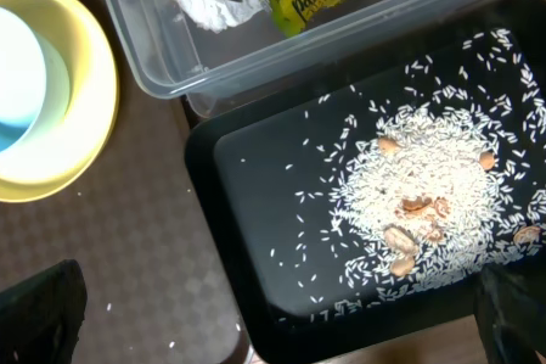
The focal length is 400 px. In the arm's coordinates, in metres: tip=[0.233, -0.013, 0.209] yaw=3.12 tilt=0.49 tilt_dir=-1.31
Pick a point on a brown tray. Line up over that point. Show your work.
Brown tray: at (120, 222)
Spot straight below the gripper: (316, 207)
Offset right in the picture ≈ -0.166 m
Offset up in the picture ≈ -0.017 m
Picture right, in the arm's axes = (cos(yaw), sin(yaw)) = (cos(3.12), sin(3.12)) = (-1.000, 0.022)
Picture up, in the arm's axes = (-sin(yaw), cos(yaw)) = (-0.022, -1.000)
Move = offset right × picture right + offset up × picture up = -0.166 × (-1.000, 0.022) + (-0.017) × (-0.022, -1.000) = (0.166, 0.013) m
Target = tip + move = (0.233, -0.013) + (0.166, 0.013) = (0.399, 0.000) m
Length of the move = √(0.166² + 0.013²) = 0.167 m
Lined up already (within 0.02 m)? 0.167 ≥ 0.02, so no
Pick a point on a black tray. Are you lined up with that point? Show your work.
Black tray: at (238, 184)
Spot straight below the gripper: (316, 207)
Offset right in the picture ≈ -0.062 m
Offset up in the picture ≈ 0.017 m
Picture right, in the arm's axes = (cos(yaw), sin(yaw)) = (cos(3.12), sin(3.12)) = (-1.000, 0.022)
Picture up, in the arm's axes = (-sin(yaw), cos(yaw)) = (-0.022, -1.000)
Move = offset right × picture right + offset up × picture up = -0.062 × (-1.000, 0.022) + 0.017 × (-0.022, -1.000) = (0.062, -0.018) m
Target = tip + move = (0.233, -0.013) + (0.062, -0.018) = (0.295, -0.031) m
Length of the move = √(0.062² + (-0.018)²) = 0.065 m
Lined up (within 0.02 m)? 0.065 ≥ 0.02, so no
